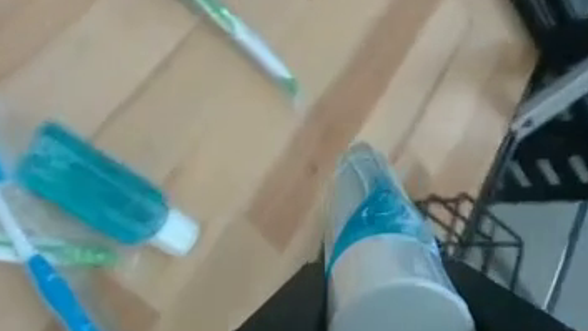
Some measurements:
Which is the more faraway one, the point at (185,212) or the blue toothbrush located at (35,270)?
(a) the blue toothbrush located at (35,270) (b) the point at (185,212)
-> b
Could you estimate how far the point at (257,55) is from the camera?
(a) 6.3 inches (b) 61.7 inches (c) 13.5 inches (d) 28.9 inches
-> c
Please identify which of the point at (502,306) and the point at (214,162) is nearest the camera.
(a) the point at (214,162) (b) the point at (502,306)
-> b
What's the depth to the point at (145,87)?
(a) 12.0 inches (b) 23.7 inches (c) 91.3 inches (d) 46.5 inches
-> a
